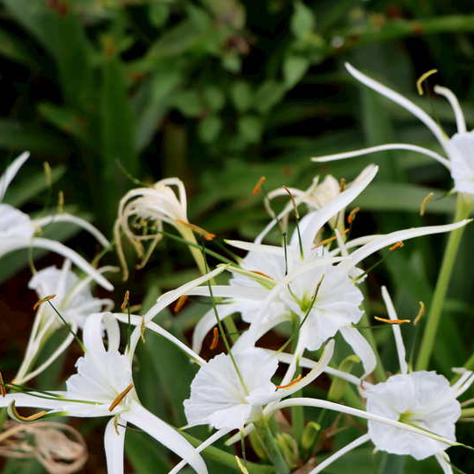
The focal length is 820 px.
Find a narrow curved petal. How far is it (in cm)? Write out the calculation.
Location: (358, 414)
Opposite edges: (265, 409), (458, 443)
Size in the image = √((458 - 265)² + (443 - 409)²) = 196 px
Actual size ≈ 8.5 cm
Depth = focal length × actual size / size in the image = 820 × 8.5 / 196 = 35.6 cm
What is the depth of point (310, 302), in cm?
37.8
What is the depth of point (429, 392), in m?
0.38
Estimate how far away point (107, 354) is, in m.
0.37
